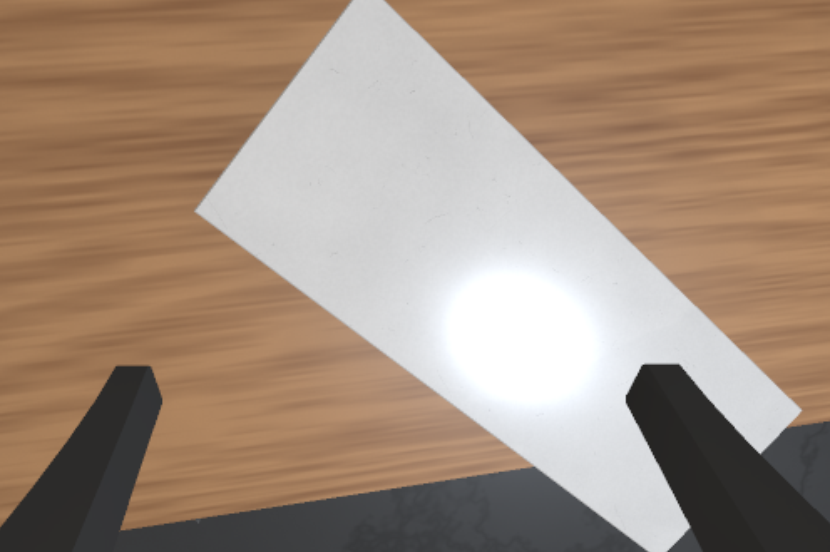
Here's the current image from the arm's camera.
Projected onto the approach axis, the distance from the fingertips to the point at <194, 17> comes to 0.107 m.
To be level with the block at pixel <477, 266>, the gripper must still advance 0.023 m.
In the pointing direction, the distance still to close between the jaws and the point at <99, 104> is 0.092 m.
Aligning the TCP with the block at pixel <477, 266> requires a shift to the right.
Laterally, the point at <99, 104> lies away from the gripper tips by 0.087 m to the left.
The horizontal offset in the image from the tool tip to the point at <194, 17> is 0.057 m to the left.
